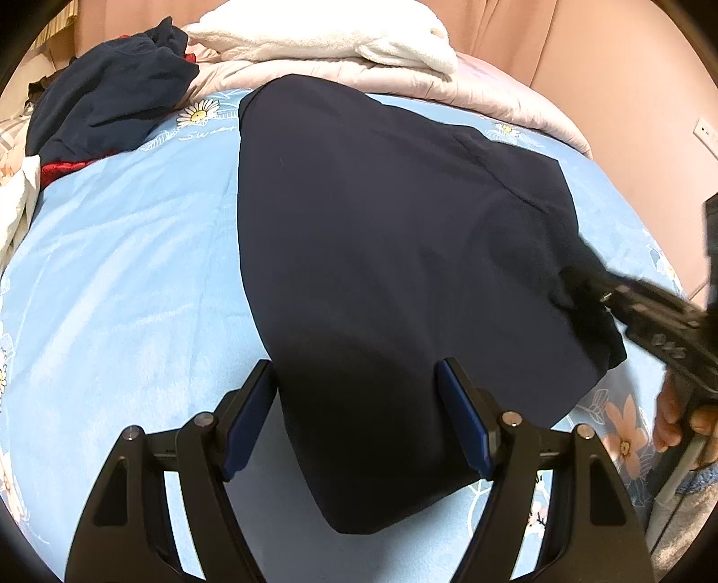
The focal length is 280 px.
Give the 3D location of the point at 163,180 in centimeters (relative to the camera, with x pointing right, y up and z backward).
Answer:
(-20.3, 12.2, -22.0)

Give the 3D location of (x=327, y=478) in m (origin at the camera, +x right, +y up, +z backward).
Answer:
(-0.012, -0.072, -0.093)

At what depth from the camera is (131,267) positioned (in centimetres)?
16.2

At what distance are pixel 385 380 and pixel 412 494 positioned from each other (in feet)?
0.162

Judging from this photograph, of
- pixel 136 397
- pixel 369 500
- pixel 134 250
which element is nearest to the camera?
pixel 369 500

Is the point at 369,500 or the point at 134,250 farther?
the point at 134,250

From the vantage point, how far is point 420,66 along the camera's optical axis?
379 mm

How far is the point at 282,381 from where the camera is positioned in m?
0.108

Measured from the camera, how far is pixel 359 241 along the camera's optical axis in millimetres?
131

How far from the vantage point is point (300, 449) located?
0.101 m

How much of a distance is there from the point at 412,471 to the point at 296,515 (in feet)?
0.214

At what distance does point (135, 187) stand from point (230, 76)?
0.274 meters

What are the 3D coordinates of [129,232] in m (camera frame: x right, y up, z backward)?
(-0.202, 0.057, -0.179)

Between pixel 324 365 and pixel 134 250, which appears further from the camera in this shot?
pixel 134 250

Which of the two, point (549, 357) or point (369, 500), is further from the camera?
point (549, 357)

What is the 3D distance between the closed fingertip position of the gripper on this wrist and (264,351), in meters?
0.054

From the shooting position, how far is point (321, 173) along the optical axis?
0.142 m

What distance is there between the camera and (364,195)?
0.464 feet

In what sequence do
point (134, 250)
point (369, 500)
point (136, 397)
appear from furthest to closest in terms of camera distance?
1. point (134, 250)
2. point (136, 397)
3. point (369, 500)

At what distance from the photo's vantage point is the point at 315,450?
98 millimetres

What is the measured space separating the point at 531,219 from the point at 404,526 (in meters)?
0.201

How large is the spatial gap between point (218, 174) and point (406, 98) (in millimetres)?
385

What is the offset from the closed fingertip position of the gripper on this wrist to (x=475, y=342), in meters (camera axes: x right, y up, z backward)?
(0.061, 0.011, -0.001)

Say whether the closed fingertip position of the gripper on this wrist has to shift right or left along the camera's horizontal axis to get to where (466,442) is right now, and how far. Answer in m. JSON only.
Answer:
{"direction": "right", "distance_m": 0.035}

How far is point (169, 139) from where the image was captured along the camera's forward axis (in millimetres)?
269

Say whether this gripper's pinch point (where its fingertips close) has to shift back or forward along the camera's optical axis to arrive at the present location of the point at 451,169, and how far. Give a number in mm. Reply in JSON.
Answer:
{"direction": "forward", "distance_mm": 35}

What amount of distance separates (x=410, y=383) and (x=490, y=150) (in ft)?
0.592
